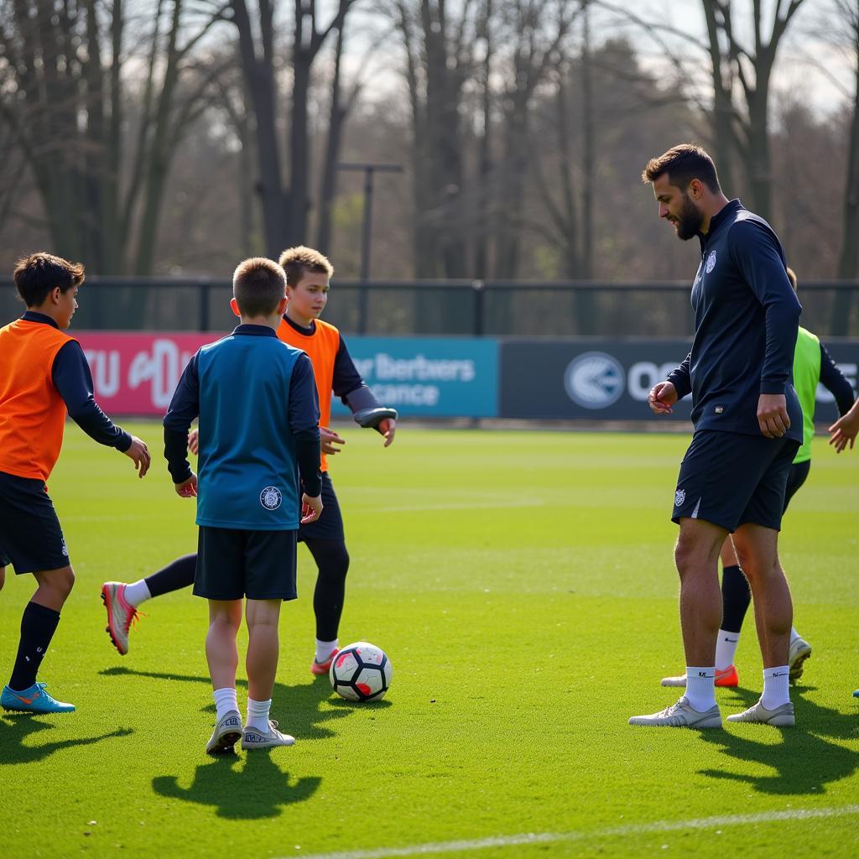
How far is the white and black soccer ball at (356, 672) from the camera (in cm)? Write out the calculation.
Edge pixels: (329, 672), (392, 672)
Real size ≈ 27.8 cm
Size in pixels = 392 - 329 = 63 px
Focal length ≈ 2700 px
Depth = focal length · real size / size in pixels = 2700 · 27.8 / 63 = 1191.4 cm
